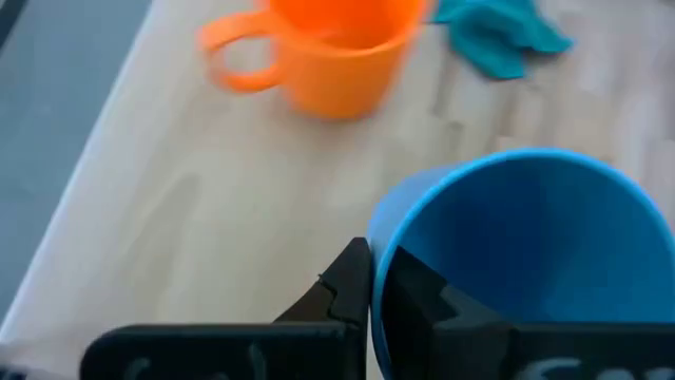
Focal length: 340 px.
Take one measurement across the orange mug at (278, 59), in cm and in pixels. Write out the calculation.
Real size ≈ 10.3 cm
Edges: (208, 59), (401, 59)
Apparent size = 401 - 208 = 193 px
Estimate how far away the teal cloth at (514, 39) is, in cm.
42.6
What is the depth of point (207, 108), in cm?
23.8
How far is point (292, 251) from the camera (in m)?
0.222
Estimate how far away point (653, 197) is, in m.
0.403
